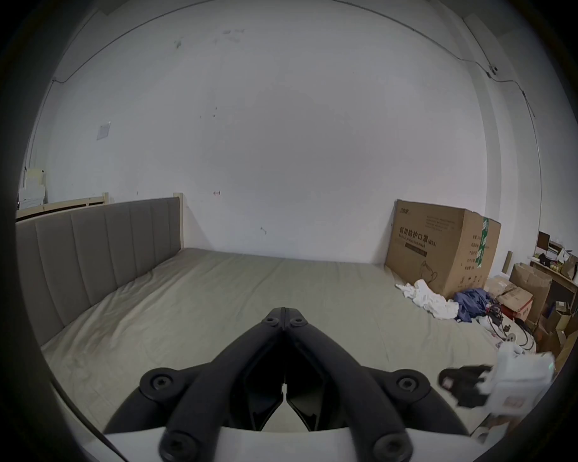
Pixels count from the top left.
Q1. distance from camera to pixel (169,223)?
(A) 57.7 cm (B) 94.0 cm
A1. (B)

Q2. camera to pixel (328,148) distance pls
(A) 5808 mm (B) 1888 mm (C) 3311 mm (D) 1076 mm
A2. (D)

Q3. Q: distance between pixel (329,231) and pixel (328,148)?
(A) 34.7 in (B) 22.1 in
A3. (B)

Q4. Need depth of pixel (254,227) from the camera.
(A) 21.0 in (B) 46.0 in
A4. (B)

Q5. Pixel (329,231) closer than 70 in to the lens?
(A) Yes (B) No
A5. (A)

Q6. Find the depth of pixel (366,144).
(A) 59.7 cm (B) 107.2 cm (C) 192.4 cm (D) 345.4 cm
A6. (B)

